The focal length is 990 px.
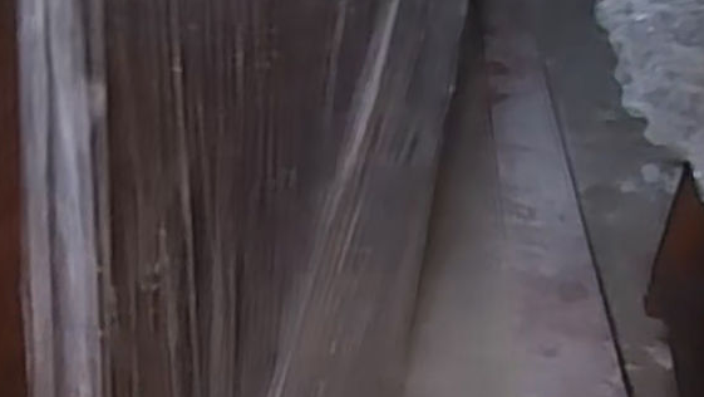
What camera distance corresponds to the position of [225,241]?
375 millimetres

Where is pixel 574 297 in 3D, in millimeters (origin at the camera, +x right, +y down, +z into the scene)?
(249, 111, 1096)

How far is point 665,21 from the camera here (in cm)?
50.1

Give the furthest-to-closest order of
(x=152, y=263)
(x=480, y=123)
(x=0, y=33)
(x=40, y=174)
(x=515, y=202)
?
(x=480, y=123) → (x=515, y=202) → (x=152, y=263) → (x=40, y=174) → (x=0, y=33)

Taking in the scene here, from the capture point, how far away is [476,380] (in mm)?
966

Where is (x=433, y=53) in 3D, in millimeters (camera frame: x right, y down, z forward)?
(56, -99, 674)

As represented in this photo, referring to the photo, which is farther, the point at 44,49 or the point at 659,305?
the point at 659,305

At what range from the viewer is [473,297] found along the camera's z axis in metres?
1.078

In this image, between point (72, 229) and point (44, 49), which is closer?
point (44, 49)

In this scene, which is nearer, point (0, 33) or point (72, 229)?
point (0, 33)

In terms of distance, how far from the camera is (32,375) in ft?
0.865

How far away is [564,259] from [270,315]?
76.5 cm

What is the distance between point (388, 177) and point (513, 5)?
1.513 metres

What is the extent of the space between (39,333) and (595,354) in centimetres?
82.6

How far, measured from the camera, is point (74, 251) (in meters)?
0.266

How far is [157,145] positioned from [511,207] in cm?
100.5

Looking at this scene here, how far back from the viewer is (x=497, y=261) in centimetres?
114.3

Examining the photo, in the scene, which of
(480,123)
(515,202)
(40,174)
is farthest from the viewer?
(480,123)

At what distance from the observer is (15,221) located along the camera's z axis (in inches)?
9.48

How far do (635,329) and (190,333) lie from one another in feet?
2.693

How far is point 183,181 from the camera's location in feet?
1.071

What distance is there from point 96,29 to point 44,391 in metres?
0.099

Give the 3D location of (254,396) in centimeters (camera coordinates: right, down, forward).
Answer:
(-4.7, 9.5, 47.2)
